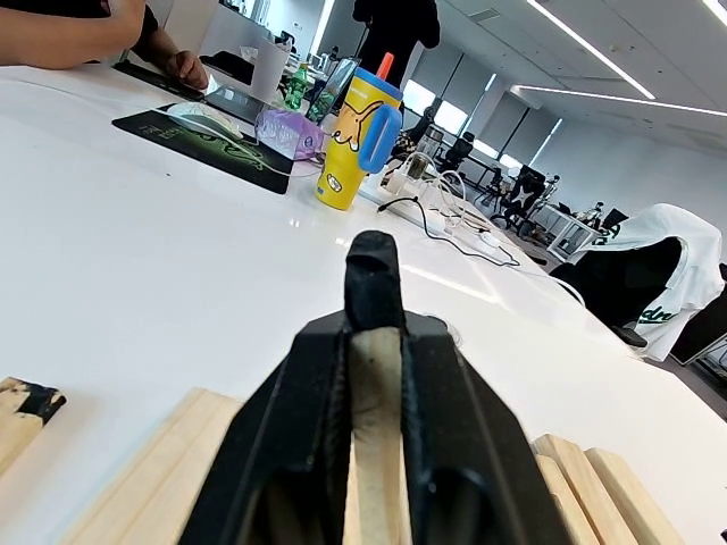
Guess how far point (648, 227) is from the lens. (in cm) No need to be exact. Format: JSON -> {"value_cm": 151}
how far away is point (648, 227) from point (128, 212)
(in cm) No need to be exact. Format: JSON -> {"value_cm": 188}
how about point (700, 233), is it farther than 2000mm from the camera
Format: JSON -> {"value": false}
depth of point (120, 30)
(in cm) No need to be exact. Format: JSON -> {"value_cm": 58}
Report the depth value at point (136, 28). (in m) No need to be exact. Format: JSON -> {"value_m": 0.62}
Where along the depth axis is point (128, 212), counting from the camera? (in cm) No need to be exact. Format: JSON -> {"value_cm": 31}
